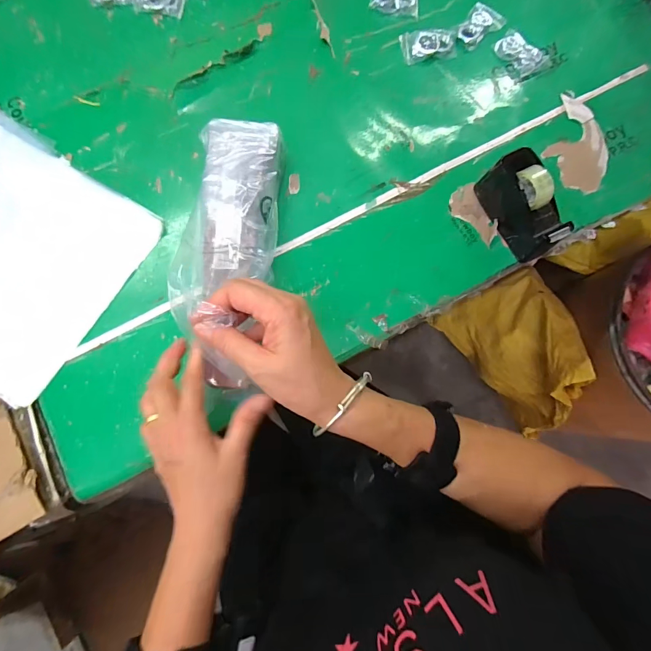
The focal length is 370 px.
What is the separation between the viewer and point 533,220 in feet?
1.341

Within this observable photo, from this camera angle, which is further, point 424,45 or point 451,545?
point 424,45

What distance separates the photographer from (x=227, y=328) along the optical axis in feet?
0.935

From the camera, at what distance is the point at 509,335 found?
2.642 ft

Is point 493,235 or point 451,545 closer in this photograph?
point 451,545

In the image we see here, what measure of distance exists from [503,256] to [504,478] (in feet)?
0.891

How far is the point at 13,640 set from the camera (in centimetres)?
42.9

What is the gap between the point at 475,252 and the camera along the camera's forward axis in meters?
0.451

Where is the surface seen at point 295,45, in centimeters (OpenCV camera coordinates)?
(-4.0, -37.1, 49.1)

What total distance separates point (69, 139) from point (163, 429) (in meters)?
0.406

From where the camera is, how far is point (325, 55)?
1.618ft

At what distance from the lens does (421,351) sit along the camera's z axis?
104.4cm

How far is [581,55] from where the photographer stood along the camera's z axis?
49.1 centimetres

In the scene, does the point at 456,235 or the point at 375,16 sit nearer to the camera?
the point at 456,235

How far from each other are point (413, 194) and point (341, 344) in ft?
0.689

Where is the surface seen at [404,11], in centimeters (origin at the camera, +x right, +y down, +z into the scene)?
(10.8, -42.7, 50.5)

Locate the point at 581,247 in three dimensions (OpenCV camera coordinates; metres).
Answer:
(0.599, -0.184, 0.869)

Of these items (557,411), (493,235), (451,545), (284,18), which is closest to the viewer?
(451,545)

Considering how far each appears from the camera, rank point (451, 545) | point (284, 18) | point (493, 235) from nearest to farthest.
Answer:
point (451, 545) < point (493, 235) < point (284, 18)

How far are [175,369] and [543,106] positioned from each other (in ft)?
1.785

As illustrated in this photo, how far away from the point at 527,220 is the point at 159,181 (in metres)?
0.443

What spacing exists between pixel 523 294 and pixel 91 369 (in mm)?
773

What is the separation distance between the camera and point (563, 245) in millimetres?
451
